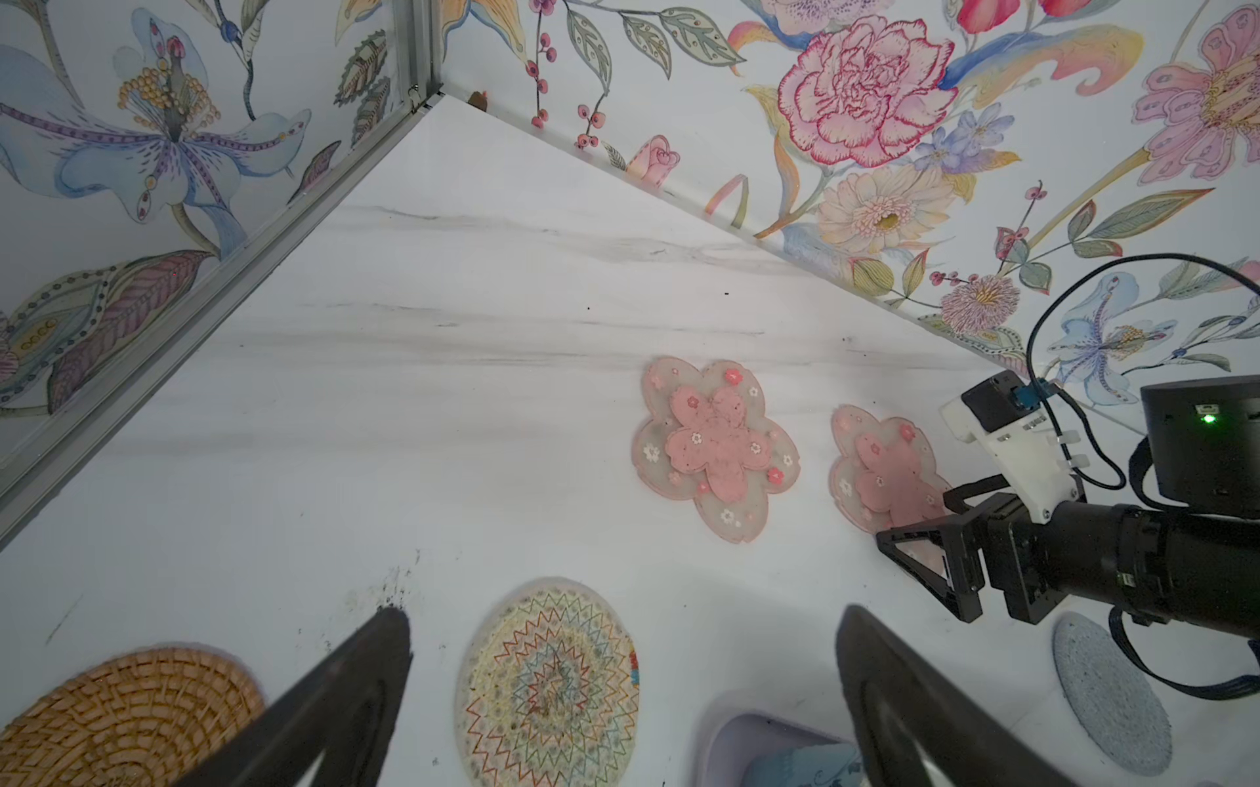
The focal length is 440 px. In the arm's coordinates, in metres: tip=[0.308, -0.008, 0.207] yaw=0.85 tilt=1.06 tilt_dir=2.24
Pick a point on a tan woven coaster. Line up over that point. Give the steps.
Tan woven coaster: pixel (129, 715)
Where the gripper would land: (514, 669)
Error right in the picture ~ -0.167 m
Error up in the picture ~ -0.016 m
Picture right, in the arm's axes = (cos(yaw), sin(yaw)) = (cos(0.85), sin(0.85)) = (0.660, 0.751)
Picture up, in the arm's axes = (-sin(yaw), cos(yaw)) = (-0.751, 0.660)
Move = error right * picture right + error up * picture up = -0.167 * (0.660, 0.751) + (-0.016) * (-0.751, 0.660) = (-0.098, -0.136) m
Target = tip + move = (0.308, -0.008) + (-0.098, -0.136) = (0.210, -0.144) m
Distance to move = sqrt((-0.098)**2 + (-0.136)**2) = 0.168 m
Lined up before the move (within 0.02 m)? 0.168 >= 0.02, so no
